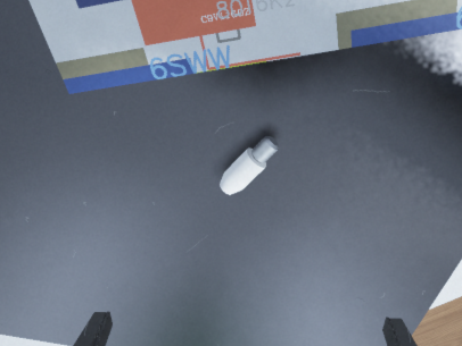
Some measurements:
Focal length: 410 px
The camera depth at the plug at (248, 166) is 9in.
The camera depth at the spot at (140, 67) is 8in.
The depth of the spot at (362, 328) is 12in.
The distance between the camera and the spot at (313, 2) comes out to 7in.
